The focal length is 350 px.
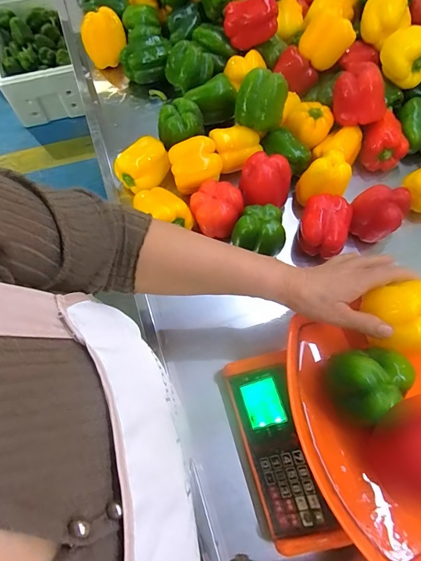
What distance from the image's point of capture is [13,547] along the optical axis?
0.454ft

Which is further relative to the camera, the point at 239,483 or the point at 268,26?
the point at 268,26

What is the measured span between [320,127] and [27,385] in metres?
0.618

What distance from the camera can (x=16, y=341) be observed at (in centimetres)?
16.8

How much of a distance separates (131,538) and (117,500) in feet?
0.062

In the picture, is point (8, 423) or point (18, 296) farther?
point (18, 296)

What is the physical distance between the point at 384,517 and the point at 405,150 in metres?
0.564

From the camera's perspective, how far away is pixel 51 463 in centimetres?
16.0

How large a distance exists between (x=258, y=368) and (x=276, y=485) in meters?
0.146

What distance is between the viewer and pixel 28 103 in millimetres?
1568

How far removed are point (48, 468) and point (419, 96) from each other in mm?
786

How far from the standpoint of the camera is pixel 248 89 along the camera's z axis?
0.566 metres

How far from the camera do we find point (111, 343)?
22.5cm

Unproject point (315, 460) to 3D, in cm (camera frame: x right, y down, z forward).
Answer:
(11.7, 20.0, 38.7)

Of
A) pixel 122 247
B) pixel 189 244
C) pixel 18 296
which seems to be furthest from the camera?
pixel 189 244

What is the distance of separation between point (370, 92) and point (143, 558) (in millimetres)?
665

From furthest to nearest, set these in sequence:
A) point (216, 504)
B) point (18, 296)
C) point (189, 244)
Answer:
point (216, 504), point (189, 244), point (18, 296)

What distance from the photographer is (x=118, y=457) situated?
7.41 inches

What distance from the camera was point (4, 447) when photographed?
0.478ft

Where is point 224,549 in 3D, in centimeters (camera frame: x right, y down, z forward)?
(1.8, 34.6, 44.7)

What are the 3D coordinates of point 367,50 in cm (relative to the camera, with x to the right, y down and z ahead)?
(29.9, -43.7, 66.0)

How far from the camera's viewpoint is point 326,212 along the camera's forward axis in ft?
1.767

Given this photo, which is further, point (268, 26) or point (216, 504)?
point (268, 26)
